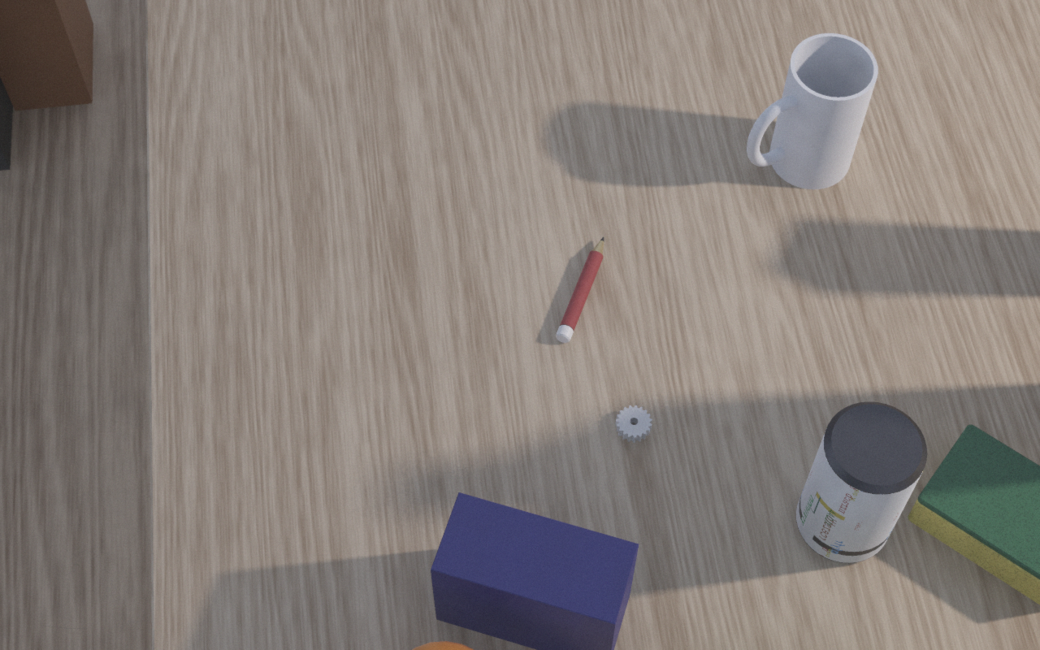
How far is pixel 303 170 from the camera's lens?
4.119 feet

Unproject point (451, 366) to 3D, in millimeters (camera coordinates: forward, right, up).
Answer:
(1163, -51, -31)

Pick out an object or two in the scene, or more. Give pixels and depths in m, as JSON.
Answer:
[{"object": "marker", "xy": [580, 293], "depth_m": 1.183}, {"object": "can", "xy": [860, 481], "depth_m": 0.981}]

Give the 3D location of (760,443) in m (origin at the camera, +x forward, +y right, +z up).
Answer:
(1.131, 0.175, -0.086)

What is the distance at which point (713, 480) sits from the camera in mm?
1115

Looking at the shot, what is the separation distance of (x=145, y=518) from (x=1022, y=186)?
1104 millimetres

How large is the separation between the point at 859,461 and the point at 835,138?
308 millimetres

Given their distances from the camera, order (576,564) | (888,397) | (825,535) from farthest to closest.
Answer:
(888,397), (825,535), (576,564)

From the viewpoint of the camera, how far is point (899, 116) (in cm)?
128.7

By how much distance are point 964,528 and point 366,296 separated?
0.47m

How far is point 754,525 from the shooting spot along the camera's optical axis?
1.10 metres

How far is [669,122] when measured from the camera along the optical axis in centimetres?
128.2

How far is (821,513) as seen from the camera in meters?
1.04

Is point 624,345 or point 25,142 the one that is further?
point 25,142

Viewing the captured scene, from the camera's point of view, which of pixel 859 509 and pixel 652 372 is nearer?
pixel 859 509

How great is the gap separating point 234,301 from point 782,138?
1.458ft

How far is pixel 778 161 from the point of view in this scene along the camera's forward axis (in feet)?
4.04

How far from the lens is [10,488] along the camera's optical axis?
6.175 feet
